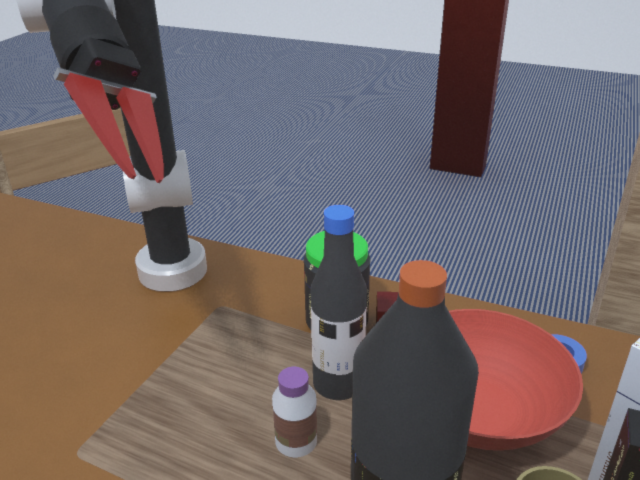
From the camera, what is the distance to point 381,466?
463mm

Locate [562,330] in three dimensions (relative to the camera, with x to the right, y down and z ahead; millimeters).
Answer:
(313, 117, 837)

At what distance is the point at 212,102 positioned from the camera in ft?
13.652

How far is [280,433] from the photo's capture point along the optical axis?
2.175 ft

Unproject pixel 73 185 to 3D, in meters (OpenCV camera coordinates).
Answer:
(-1.225, -0.271, 3.225)

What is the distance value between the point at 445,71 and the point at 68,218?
7.587ft

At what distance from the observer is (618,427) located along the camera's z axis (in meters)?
0.589

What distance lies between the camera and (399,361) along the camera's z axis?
423 millimetres

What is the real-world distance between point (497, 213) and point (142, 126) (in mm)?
2581

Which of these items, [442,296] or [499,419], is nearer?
[442,296]

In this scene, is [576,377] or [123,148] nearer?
[123,148]

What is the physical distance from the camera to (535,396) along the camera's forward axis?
72.4cm

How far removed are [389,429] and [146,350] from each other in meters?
0.461

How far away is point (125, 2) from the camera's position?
672 millimetres

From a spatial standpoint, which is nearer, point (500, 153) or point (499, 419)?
point (499, 419)

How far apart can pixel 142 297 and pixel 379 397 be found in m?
0.557

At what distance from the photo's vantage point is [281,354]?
2.644 feet
